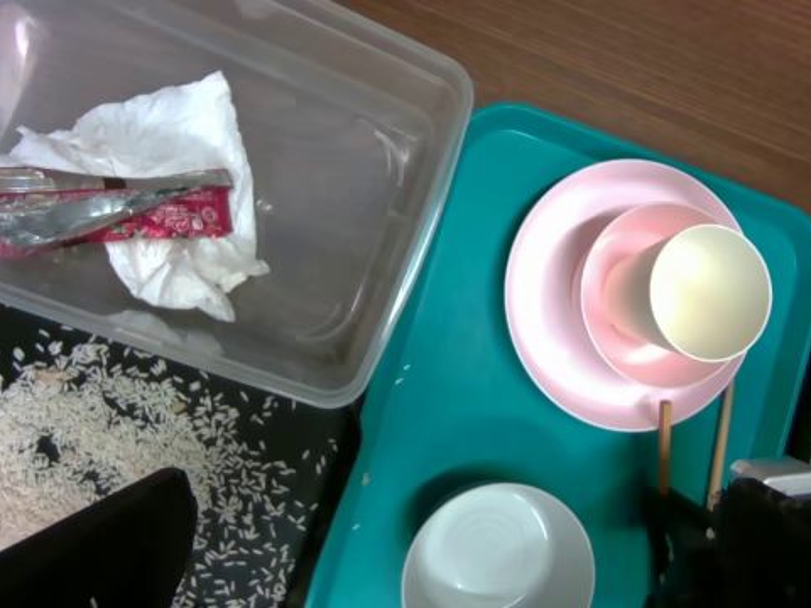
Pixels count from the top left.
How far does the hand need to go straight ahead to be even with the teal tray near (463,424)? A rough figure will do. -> Roughly 23 centimetres.
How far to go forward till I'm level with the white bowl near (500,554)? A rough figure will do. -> Roughly 19 centimetres ahead of the tips.
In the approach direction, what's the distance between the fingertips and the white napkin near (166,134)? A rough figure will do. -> Around 26 centimetres forward.
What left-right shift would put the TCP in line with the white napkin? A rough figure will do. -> Looks like 17 centimetres left.
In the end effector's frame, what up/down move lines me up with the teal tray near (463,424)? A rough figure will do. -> Move the gripper 17 centimetres down.
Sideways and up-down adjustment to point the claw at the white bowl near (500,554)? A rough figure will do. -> Roughly 3 centimetres right and 25 centimetres down.
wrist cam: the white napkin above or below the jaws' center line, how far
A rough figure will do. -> Move 2 centimetres up.
